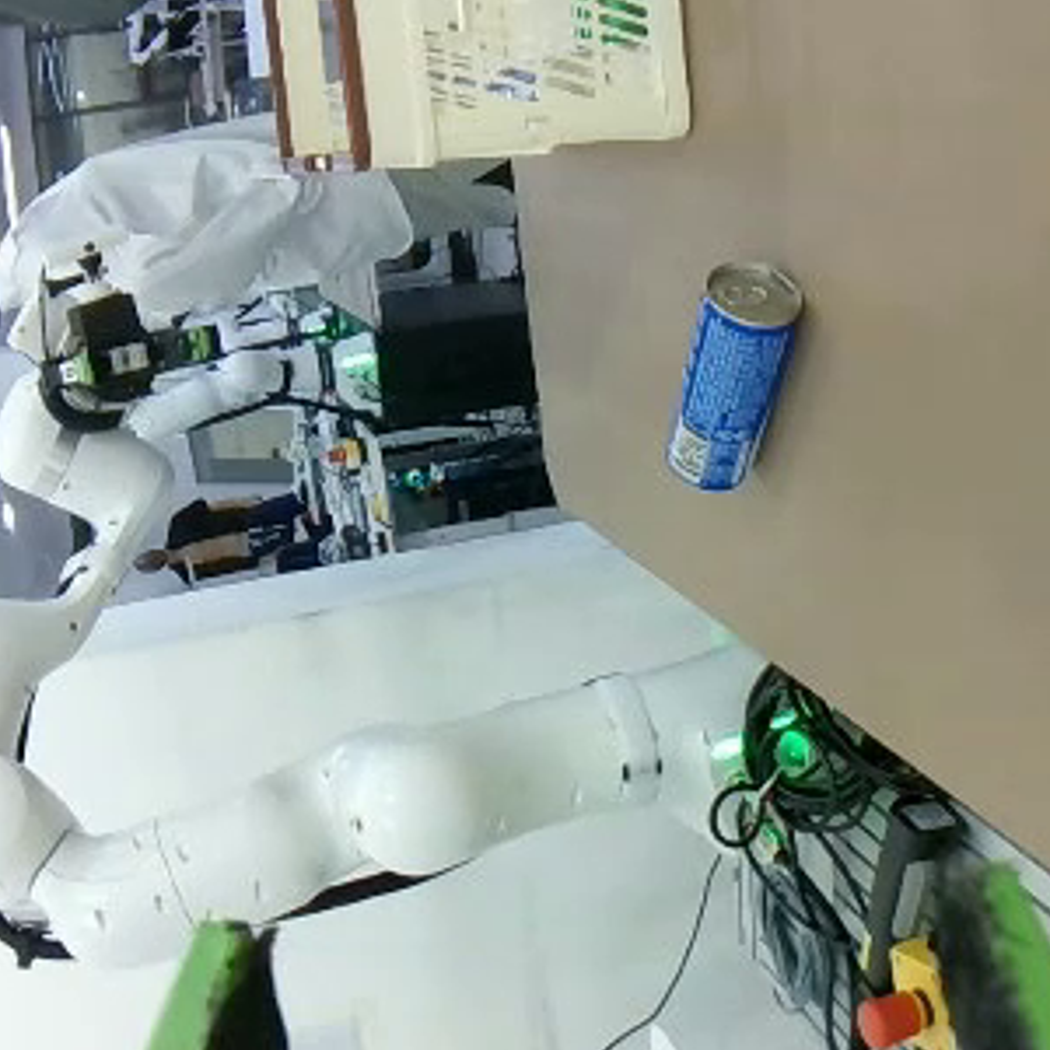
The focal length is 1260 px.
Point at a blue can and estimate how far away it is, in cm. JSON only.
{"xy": [733, 379], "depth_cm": 66.1}
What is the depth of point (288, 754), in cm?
200.3
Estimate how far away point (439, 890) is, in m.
2.16
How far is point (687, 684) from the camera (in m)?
1.06
